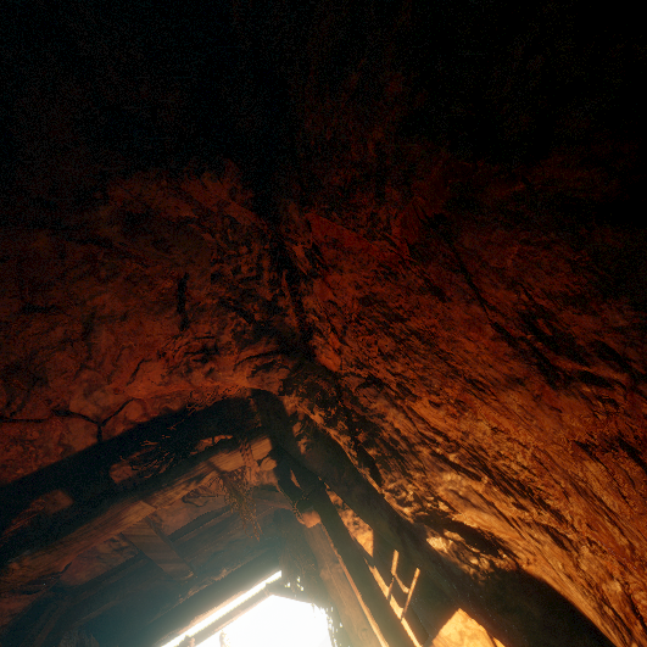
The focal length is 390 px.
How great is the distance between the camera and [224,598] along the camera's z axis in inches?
316

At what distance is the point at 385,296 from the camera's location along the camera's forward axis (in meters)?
2.07

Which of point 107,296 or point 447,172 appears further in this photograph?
point 107,296

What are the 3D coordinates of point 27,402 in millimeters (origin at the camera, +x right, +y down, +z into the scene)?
(-2783, 739, 3782)

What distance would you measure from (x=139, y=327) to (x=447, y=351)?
122 inches

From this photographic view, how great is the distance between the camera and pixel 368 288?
2.20 metres

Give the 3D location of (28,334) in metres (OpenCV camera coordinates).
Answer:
(-2.52, 0.09, 3.43)

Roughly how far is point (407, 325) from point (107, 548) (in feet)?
19.2

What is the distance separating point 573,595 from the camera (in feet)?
7.00

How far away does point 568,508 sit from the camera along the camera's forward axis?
1679 millimetres

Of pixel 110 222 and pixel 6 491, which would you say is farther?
pixel 6 491

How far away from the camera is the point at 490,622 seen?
3.05 metres

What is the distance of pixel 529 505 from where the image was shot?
1992 mm

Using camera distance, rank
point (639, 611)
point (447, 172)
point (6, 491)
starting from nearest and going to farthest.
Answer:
point (447, 172) < point (639, 611) < point (6, 491)

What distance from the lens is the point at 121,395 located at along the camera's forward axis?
4.27 m

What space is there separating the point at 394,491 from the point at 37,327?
131 inches

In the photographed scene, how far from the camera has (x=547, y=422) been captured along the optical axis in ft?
4.43

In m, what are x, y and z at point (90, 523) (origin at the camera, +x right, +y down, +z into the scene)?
(-2.40, 2.06, 4.18)

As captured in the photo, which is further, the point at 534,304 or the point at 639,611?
the point at 639,611

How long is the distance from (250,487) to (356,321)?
16.2 ft

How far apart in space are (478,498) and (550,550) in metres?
0.51

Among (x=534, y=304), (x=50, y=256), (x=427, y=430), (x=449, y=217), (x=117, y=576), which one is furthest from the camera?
(x=117, y=576)

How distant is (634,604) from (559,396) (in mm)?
1089
